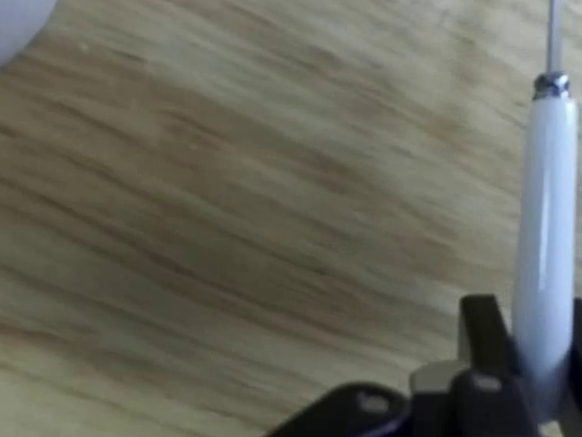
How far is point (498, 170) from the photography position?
184 millimetres

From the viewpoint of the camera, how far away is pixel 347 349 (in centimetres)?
19.0

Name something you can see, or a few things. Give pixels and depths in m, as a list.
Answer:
- spoon (550, 191): 0.152 m

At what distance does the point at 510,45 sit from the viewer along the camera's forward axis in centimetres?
17.8

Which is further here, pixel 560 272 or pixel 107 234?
pixel 107 234

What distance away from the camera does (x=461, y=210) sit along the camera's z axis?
0.185 metres

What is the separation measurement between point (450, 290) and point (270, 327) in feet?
0.145

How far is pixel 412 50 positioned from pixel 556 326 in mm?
69

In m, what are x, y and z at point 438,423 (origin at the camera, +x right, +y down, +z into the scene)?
(0.023, 0.032, 0.122)

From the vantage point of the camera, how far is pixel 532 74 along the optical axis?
0.590ft

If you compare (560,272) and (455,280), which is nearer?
(560,272)

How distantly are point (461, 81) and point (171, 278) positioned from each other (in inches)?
3.10

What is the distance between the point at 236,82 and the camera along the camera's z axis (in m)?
0.174

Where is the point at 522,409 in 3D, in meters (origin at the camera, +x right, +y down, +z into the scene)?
(0.035, 0.028, 0.115)

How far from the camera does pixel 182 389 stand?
7.40 inches

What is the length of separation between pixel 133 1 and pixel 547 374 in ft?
0.362

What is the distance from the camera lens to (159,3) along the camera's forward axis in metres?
0.169
